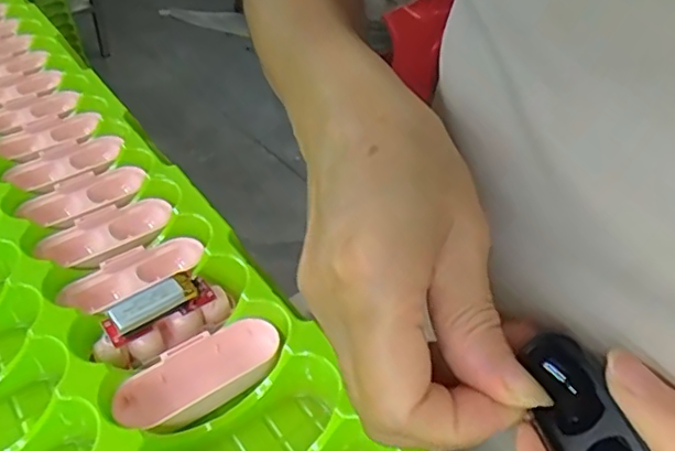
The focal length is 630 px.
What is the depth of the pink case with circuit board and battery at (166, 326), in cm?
24.6
